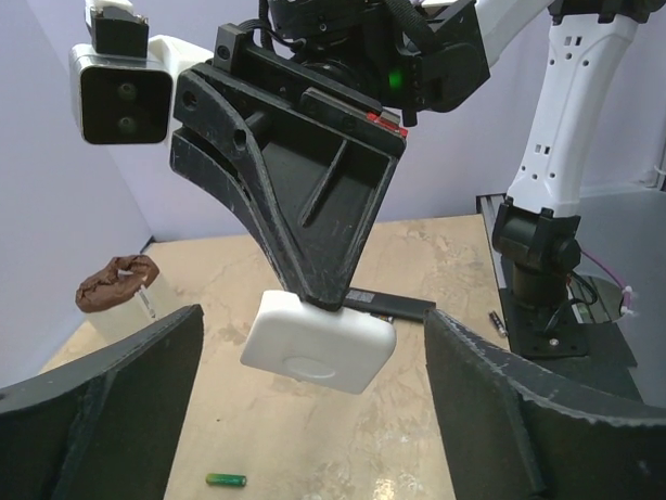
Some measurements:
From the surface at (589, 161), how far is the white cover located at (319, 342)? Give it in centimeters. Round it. About 75 centimetres
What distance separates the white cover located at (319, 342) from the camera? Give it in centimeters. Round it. About 14 centimetres
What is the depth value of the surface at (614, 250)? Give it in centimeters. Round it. About 60 centimetres
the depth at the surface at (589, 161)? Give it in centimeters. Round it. About 72 centimetres
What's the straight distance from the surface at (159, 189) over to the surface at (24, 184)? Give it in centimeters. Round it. About 26 centimetres
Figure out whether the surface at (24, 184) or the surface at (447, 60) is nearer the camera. The surface at (447, 60)
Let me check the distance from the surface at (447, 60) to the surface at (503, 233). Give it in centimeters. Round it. About 28 centimetres
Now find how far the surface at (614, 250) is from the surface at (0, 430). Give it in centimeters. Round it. About 70 centimetres
